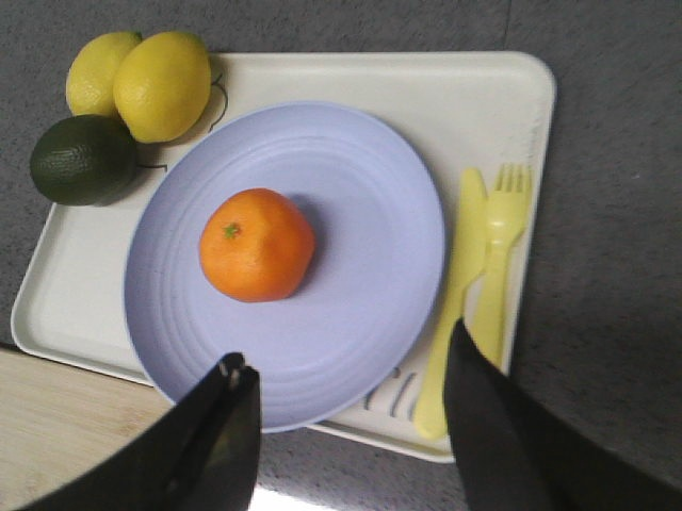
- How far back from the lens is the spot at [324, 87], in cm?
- 39.5 cm
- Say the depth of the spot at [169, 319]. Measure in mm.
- 372 mm
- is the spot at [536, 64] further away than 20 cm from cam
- yep
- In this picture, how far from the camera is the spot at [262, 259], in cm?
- 30.1 cm
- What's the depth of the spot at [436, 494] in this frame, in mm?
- 295 mm
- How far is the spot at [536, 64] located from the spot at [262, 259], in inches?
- 8.5 in
